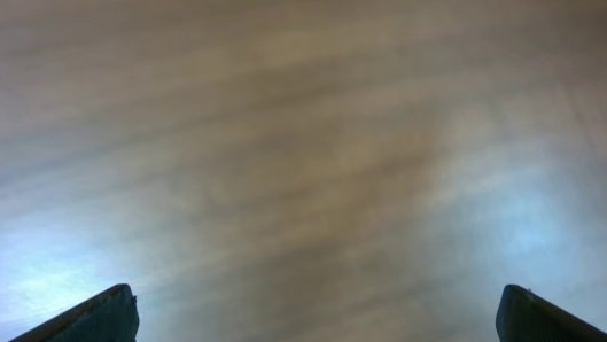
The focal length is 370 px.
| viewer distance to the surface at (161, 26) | 44 cm. |
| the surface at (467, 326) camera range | 35 cm. |
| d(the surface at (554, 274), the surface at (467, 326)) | 11 cm. |
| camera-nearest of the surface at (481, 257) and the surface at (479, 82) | The surface at (481, 257). |
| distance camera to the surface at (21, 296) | 34 cm. |
